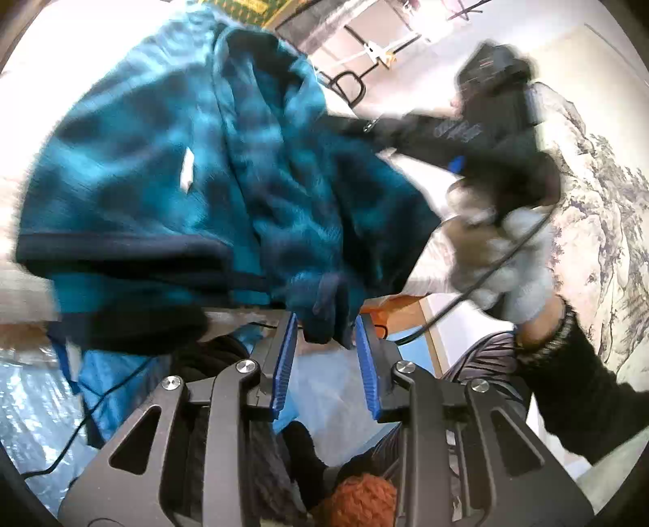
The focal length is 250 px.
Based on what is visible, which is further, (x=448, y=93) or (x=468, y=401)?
(x=448, y=93)

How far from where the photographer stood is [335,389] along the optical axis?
574 mm

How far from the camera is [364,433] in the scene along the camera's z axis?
564mm

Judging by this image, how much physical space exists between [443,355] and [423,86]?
1689 millimetres

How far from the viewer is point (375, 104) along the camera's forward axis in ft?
5.266

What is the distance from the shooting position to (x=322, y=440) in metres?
0.468

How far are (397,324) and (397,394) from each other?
3.147ft

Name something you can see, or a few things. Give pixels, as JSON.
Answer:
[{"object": "blue plastic bag", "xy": [102, 381]}, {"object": "black cable", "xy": [479, 284]}]

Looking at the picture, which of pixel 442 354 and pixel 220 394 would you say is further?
pixel 442 354

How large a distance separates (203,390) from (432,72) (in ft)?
6.401

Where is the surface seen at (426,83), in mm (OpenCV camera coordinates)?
(683, -1191, 1300)

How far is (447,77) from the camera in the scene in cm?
118.8

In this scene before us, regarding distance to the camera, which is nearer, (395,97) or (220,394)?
(220,394)

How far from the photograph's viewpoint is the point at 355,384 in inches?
25.02

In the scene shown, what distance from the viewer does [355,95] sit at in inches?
52.88

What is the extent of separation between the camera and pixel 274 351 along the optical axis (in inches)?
3.47

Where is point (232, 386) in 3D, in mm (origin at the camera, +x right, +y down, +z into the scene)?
(-29, 40, 66)

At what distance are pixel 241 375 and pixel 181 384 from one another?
0.021m
